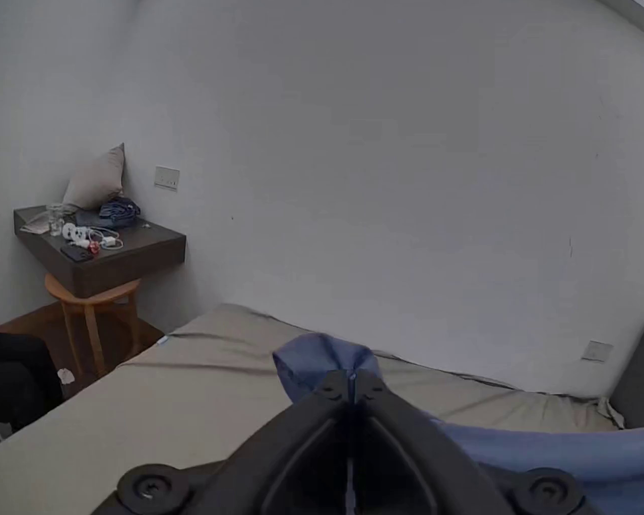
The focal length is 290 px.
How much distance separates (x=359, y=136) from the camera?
963 millimetres

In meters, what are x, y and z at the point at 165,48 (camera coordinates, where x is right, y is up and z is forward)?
(-0.862, 1.086, 1.109)

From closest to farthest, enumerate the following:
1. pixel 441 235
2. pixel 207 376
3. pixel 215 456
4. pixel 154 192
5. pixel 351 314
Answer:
pixel 215 456 → pixel 207 376 → pixel 441 235 → pixel 351 314 → pixel 154 192

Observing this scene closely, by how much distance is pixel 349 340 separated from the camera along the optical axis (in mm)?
1152

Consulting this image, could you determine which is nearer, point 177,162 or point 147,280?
point 177,162

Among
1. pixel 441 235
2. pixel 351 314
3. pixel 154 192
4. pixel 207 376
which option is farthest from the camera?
pixel 154 192

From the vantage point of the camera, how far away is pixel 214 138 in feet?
3.708

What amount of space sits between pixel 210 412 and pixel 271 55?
1.282 m

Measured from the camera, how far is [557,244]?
0.831 m

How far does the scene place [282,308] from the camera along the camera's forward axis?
1210 mm

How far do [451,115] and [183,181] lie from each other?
46.34 inches

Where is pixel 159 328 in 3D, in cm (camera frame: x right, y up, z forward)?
(-97.0, -42.4, 151.2)

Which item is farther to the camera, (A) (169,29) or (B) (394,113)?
(A) (169,29)

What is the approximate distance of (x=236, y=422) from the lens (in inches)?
26.23

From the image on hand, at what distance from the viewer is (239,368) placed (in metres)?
0.880

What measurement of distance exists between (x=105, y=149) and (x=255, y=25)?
1.151 m

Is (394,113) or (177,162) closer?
(394,113)

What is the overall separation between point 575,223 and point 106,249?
1785 mm

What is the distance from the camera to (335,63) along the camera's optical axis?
3.012 feet

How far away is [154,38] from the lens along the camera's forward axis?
3.660ft

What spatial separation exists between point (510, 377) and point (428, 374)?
0.388 metres

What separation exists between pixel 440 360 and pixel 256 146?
3.769 ft

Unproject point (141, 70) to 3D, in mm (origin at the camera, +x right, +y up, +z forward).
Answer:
(-1039, 1024, 1177)
